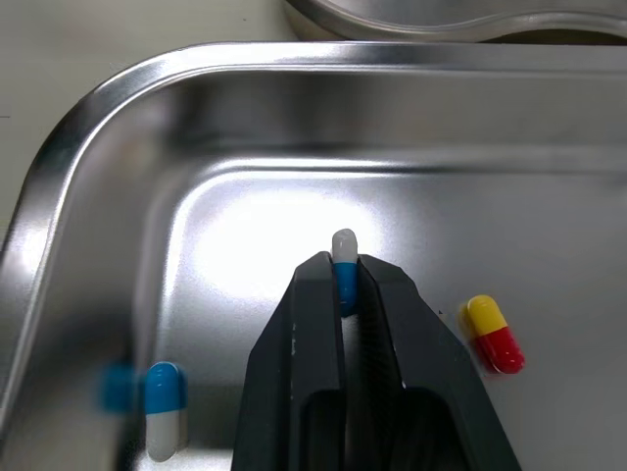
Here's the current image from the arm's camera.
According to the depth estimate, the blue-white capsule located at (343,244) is ten centimetres from the camera.
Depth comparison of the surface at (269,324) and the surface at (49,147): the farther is the surface at (49,147).
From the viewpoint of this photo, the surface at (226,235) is twelve centimetres away.
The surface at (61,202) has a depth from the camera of ten centimetres.
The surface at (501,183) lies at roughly twelve centimetres from the camera.
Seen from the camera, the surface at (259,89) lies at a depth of eleven centimetres.
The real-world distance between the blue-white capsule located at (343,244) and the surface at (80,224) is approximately seven centimetres.
